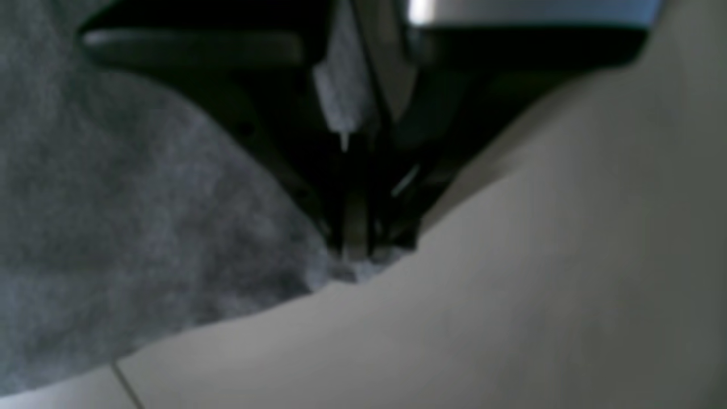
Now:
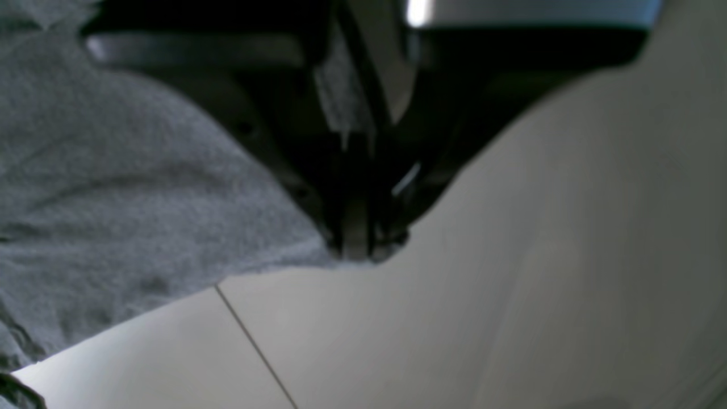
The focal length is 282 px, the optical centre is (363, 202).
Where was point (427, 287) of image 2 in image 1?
[426, 384]
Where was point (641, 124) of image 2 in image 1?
[671, 191]
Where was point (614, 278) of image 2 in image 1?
[632, 364]
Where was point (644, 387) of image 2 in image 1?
out of view
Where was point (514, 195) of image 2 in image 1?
[537, 266]
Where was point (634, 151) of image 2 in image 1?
[662, 221]
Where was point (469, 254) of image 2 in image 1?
[481, 339]
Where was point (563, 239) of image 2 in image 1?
[588, 321]
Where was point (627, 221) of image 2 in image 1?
[650, 301]
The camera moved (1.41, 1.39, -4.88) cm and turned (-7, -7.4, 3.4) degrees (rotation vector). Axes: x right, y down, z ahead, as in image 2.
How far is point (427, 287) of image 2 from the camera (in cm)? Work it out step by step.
In image 1: (426, 384)
Lens distortion: too large to triangulate
Depth ≈ 22.7 cm
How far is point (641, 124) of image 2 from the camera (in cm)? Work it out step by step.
In image 1: (671, 191)
Lens distortion: too large to triangulate
Depth ≈ 18.7 cm
